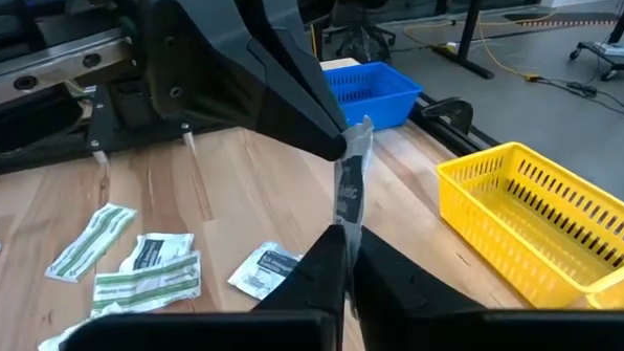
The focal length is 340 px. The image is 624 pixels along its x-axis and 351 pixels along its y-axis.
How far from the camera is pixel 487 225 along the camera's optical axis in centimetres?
27.8

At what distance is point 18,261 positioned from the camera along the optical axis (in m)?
0.31

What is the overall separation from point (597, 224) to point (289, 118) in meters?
0.31

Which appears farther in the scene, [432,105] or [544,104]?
[544,104]

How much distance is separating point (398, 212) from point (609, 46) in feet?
11.11

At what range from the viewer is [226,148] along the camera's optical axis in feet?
1.48

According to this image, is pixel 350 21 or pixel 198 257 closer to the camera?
pixel 198 257

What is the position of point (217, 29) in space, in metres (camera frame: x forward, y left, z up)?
(0.116, 0.032, 0.050)

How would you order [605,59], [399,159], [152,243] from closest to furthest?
[152,243] < [399,159] < [605,59]

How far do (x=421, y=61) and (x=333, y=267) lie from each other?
3.36 metres

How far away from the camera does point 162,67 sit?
0.400 feet

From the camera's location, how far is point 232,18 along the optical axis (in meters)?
0.12

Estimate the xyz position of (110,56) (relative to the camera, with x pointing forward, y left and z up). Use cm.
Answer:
(12.1, 7.1, 4.2)

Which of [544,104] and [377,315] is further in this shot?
[544,104]

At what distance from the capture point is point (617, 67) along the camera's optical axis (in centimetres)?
256.1

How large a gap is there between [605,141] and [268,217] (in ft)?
7.95

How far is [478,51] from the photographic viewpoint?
10.471 feet

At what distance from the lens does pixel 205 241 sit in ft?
1.06

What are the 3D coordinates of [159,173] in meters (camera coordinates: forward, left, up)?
(0.410, 0.183, 0.002)

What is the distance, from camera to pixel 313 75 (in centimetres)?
13.1

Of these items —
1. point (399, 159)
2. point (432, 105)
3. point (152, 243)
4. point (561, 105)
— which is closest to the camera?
point (152, 243)

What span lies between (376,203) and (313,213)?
6.9 centimetres

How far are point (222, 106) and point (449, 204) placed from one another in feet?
0.83
